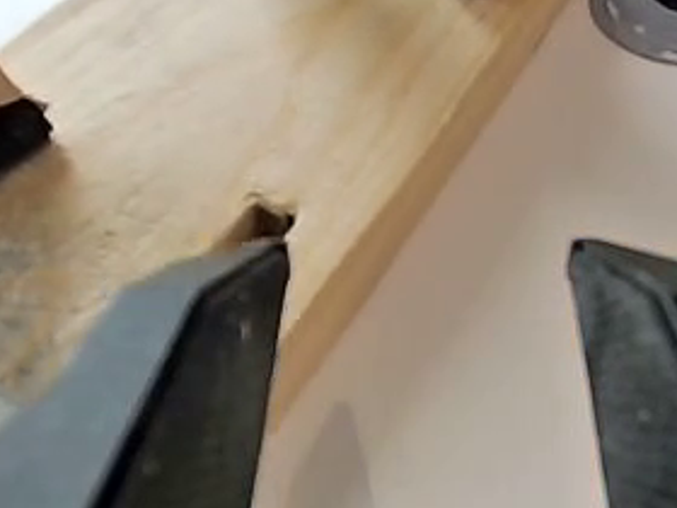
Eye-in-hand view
Prompt: What's the distance from my viewpoint to the point at 305,221? (in mm) Format: JSON
Response: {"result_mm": 177}

Prompt: the depth at the point at 1,276? (in mm) Format: JSON
Response: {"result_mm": 179}

Prompt: In terms of distance from the camera, does the point at 308,71 exceed the point at 44,274? Format: JSON
Response: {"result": true}

Prompt: How far is the point at 107,134 from where the picture was taken? (in mm) Format: JSON
Response: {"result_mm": 200}

Prompt: Which lies at a shorter distance from the camera: the point at 39,105 or the point at 675,32? Format: JSON
Response: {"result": "point at 39,105"}

